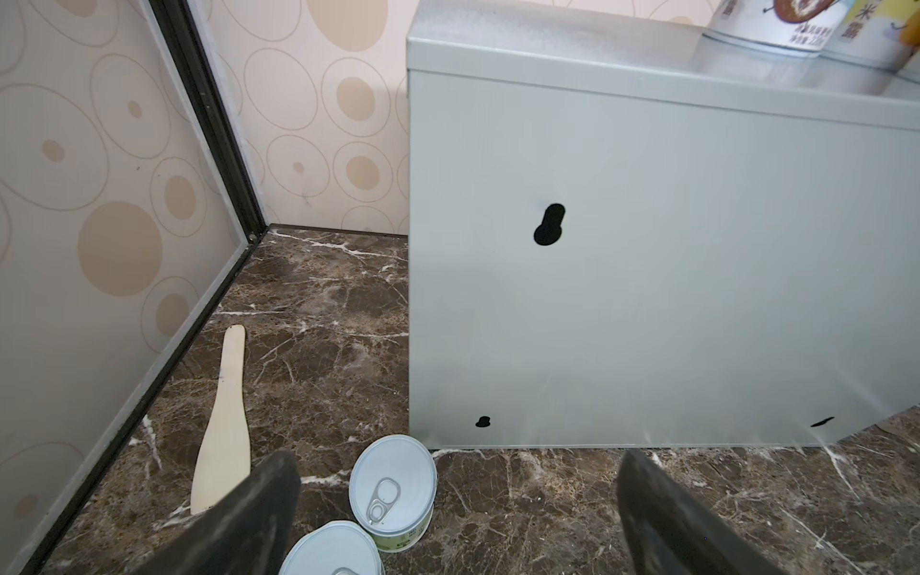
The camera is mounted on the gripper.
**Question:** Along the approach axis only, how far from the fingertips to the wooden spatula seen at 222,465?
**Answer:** The wooden spatula seen at 222,465 lies ahead of the gripper tips, along the gripper axis, by 6.1 inches.

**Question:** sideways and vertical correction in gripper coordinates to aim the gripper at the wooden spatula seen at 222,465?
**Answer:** Aligning the claw with the wooden spatula seen at 222,465 in the end effector's frame takes 9.2 inches left and 8.2 inches down.

